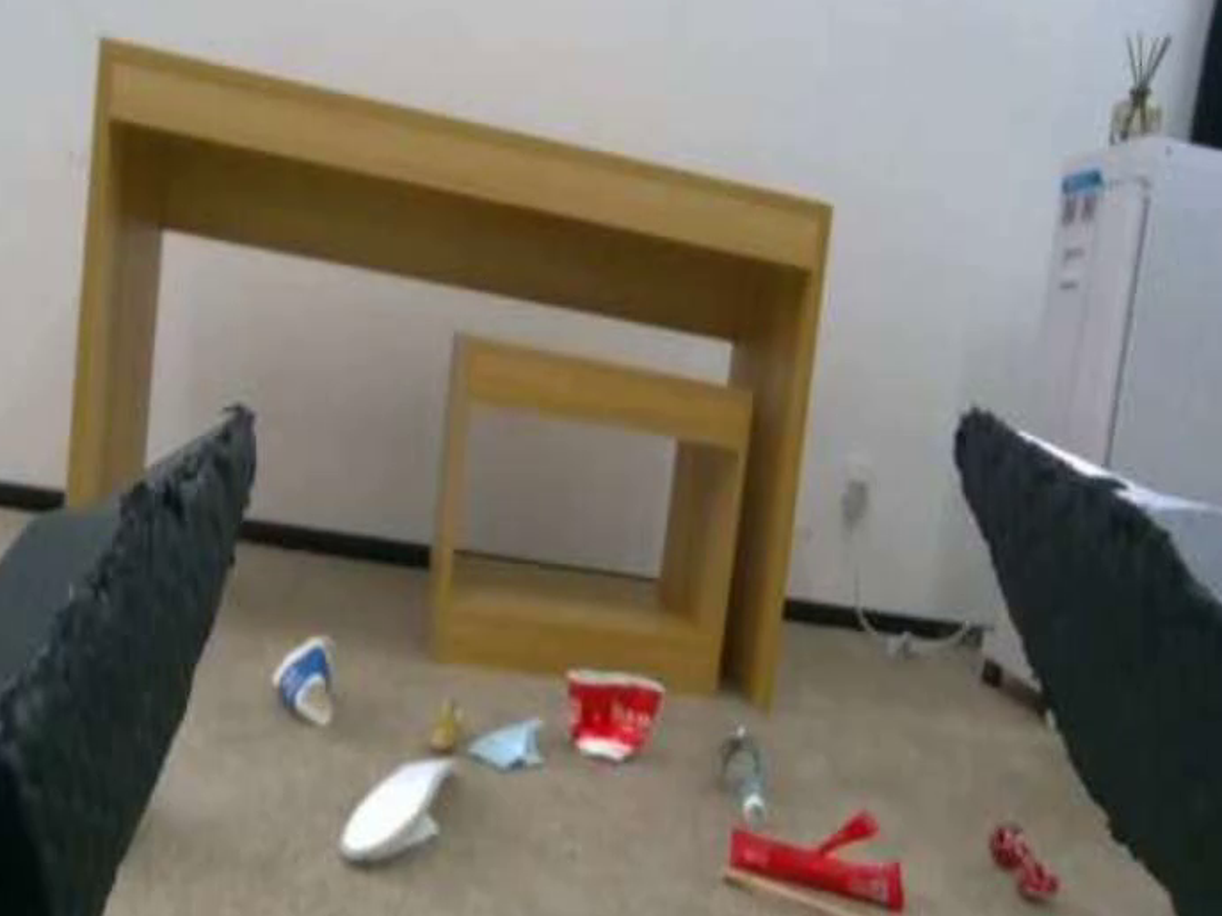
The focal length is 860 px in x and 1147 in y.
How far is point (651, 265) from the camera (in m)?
1.916
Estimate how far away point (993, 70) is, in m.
2.309
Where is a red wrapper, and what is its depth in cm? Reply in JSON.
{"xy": [874, 883], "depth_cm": 110.0}
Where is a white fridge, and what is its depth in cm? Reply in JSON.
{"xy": [1194, 257], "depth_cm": 179.8}
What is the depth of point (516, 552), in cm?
221.3
